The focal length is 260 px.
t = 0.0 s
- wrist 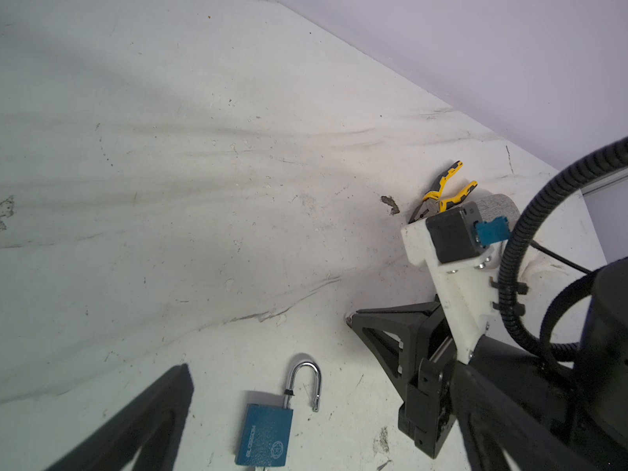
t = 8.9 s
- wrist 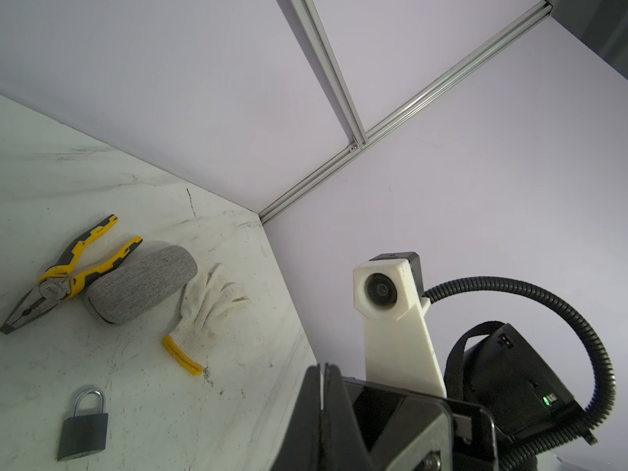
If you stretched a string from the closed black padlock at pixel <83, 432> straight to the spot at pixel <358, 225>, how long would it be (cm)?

The spot at pixel <358, 225> lies at a distance from the closed black padlock at pixel <83, 432> of about 65.1 centimetres.

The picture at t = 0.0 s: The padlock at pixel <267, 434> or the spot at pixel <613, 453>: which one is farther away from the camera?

Of the pair the padlock at pixel <267, 434> and the spot at pixel <613, 453>, the one farther out is the padlock at pixel <267, 434>.

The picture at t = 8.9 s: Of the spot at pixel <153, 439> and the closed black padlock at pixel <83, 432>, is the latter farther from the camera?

No

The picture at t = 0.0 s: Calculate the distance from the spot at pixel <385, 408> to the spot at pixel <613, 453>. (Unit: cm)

distance from the spot at pixel <385, 408> to the spot at pixel <613, 453> is roughly 16.6 centimetres

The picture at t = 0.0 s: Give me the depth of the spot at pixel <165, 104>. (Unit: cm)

The spot at pixel <165, 104> appears at a camera distance of 27.8 centimetres.

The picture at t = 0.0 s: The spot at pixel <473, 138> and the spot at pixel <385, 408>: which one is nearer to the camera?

Of the spot at pixel <473, 138> and the spot at pixel <385, 408>, the one in front from the camera's view is the spot at pixel <385, 408>.

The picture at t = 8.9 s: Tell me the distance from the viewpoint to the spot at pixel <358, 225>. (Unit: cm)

The distance from the camera to the spot at pixel <358, 225> comes out to 76.9 centimetres.

